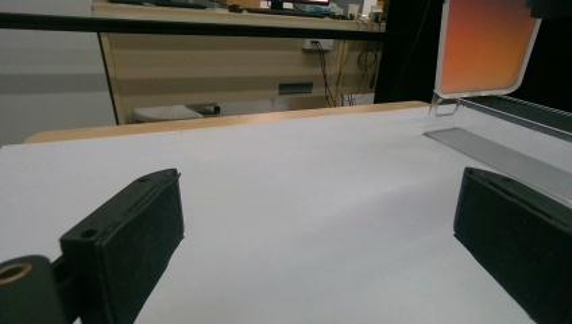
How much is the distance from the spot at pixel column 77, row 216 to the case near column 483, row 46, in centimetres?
39.3 centimetres
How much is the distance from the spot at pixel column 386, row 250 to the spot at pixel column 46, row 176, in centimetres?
33.5 centimetres
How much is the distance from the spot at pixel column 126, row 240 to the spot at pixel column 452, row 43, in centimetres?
31.2 centimetres
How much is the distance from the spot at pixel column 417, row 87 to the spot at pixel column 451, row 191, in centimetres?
110.8 centimetres
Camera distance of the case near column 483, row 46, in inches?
10.7 inches
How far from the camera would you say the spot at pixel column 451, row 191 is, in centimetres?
32.7 centimetres
